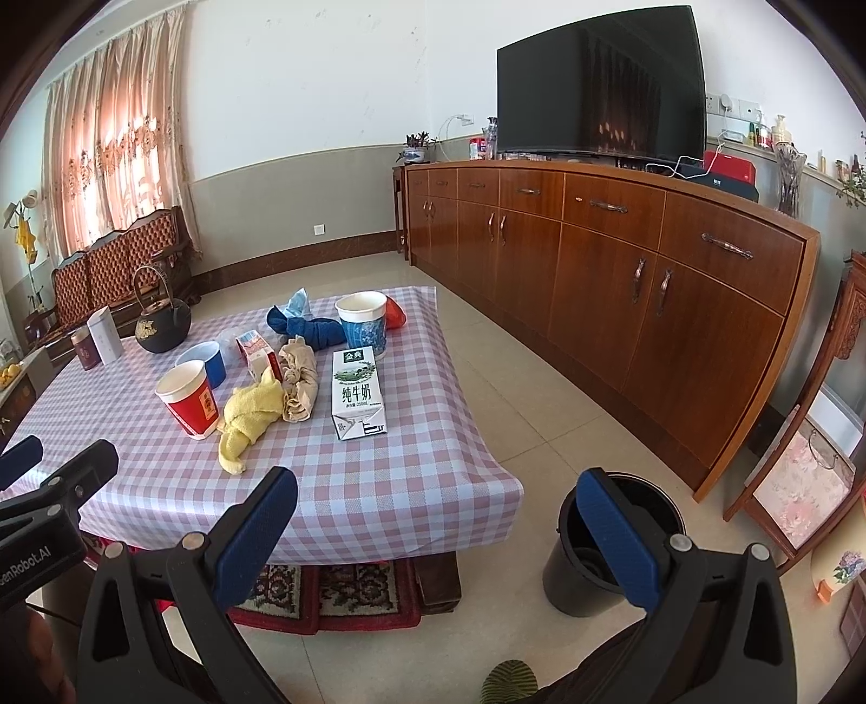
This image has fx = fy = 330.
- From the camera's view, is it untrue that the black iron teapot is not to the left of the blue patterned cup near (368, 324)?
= yes
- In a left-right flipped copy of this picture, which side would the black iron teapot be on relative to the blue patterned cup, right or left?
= right
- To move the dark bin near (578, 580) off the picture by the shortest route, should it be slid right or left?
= right
